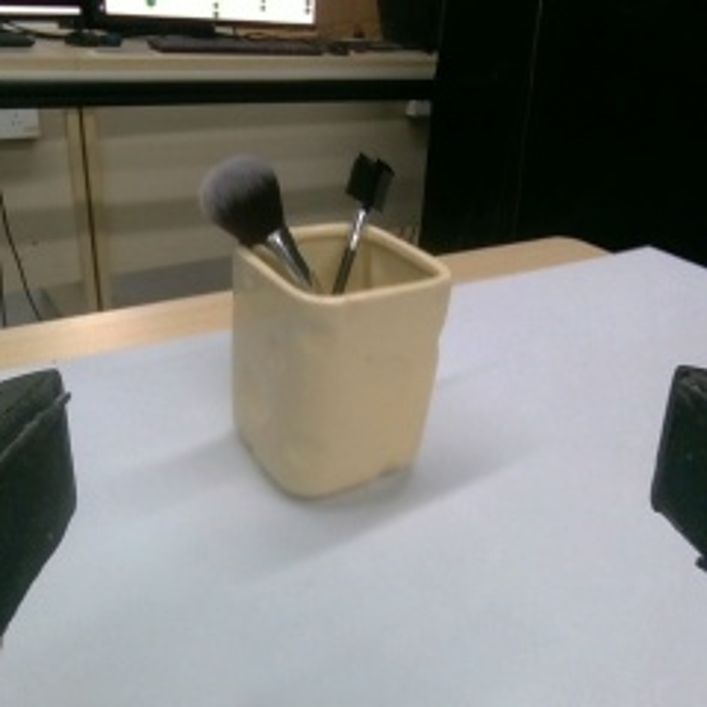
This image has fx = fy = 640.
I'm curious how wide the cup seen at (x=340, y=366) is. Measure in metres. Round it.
0.10 metres
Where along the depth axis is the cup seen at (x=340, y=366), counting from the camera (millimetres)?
265 millimetres
